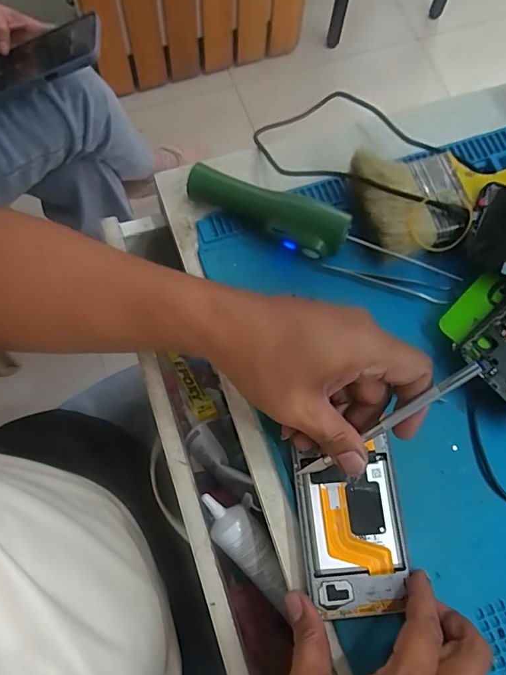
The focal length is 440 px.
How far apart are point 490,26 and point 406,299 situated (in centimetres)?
171.3

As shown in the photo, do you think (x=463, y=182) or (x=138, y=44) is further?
(x=138, y=44)

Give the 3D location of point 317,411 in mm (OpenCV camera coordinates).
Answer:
(39, 48, 270)

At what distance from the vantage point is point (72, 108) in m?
0.676

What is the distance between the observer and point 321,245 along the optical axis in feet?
1.239

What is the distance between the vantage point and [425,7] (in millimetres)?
1689

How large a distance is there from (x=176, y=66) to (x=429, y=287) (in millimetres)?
1389

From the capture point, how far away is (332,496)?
1.009 ft

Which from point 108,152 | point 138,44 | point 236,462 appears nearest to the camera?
point 236,462

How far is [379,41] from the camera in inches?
64.22

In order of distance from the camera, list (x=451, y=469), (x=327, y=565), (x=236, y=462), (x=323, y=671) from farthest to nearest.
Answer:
1. (x=236, y=462)
2. (x=451, y=469)
3. (x=327, y=565)
4. (x=323, y=671)

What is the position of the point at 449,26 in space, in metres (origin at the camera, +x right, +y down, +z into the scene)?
(0.623, -0.955, 1.693)

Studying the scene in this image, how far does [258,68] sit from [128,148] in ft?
3.099

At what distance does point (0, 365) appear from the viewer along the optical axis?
108.2cm

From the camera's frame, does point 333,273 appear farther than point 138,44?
No

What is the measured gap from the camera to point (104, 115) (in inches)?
28.47

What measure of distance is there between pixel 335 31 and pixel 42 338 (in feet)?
5.163

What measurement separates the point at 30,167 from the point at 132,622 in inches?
25.86

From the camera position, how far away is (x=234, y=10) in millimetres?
1424

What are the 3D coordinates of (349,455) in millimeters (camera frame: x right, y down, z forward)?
(63, 80, 282)

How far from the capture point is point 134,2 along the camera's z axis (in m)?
1.340

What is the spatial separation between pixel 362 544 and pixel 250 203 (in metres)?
0.277

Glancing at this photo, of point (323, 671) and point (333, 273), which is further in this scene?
point (333, 273)
